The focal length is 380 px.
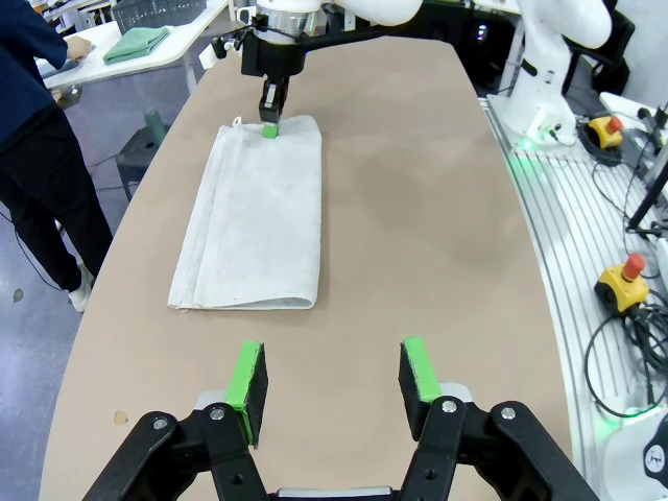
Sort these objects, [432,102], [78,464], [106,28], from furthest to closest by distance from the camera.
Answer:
[106,28]
[432,102]
[78,464]

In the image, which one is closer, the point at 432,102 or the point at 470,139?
the point at 470,139

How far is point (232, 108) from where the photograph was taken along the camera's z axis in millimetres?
673

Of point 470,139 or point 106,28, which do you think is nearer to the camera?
point 470,139

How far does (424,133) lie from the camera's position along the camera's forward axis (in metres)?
0.614

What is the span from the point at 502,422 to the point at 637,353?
663 millimetres

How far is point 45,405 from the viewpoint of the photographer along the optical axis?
114.5 cm

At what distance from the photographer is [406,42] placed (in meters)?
0.849

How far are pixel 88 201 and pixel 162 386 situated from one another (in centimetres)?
89.8

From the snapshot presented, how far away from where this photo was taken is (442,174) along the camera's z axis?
553mm

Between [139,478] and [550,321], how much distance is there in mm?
459

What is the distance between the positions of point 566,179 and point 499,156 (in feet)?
1.038

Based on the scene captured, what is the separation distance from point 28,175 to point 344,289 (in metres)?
0.942

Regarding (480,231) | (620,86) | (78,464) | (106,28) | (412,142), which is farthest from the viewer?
(620,86)

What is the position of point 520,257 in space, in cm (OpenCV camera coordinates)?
(24.9, 0.0, 46.2)

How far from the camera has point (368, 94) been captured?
687mm

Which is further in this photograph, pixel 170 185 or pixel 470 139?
pixel 470 139

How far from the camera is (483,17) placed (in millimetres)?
1741

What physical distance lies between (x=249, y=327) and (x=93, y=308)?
223 millimetres

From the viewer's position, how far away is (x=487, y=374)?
375 mm

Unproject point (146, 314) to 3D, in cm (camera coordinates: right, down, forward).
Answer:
(-22.8, 7.0, 42.3)

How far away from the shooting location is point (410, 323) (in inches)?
16.33

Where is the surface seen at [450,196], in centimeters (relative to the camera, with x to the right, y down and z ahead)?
(17.0, -8.7, 52.7)
